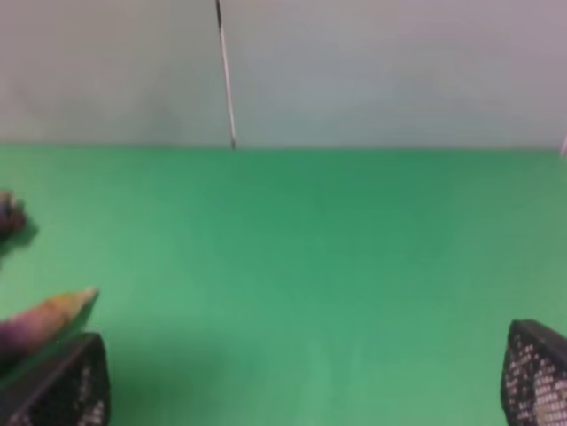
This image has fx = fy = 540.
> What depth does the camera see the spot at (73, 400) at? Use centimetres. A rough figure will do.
It's 10 cm away.
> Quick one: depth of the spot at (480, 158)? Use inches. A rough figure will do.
Maybe 26 in.
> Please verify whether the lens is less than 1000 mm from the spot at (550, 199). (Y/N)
Y
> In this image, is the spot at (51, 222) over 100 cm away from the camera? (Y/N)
N
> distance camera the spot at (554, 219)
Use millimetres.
577 mm.
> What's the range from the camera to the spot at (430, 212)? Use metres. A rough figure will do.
The spot at (430, 212) sits about 0.59 m away.
